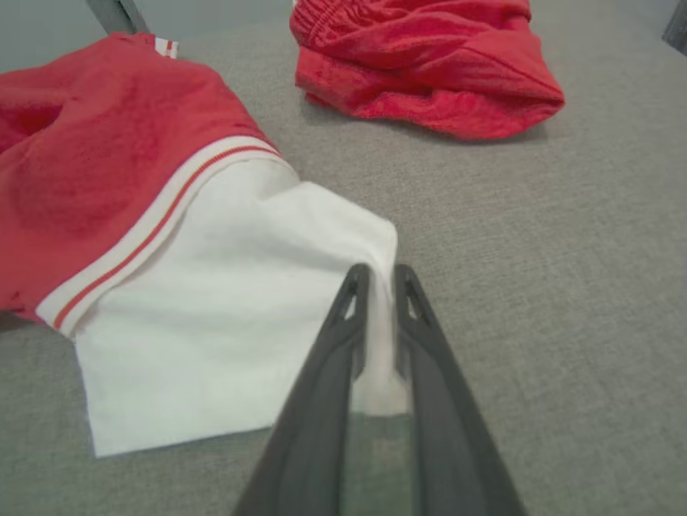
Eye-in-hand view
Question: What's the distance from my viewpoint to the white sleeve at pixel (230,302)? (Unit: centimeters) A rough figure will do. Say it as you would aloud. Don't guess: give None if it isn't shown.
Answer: Thirteen centimetres.

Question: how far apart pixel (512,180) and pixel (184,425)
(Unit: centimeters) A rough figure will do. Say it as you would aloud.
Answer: Seventeen centimetres.

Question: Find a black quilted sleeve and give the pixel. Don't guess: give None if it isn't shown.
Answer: None

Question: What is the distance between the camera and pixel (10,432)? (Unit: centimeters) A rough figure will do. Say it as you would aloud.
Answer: Fourteen centimetres.

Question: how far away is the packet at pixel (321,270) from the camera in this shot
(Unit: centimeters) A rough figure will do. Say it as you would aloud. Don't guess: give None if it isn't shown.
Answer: None

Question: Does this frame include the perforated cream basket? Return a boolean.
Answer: False

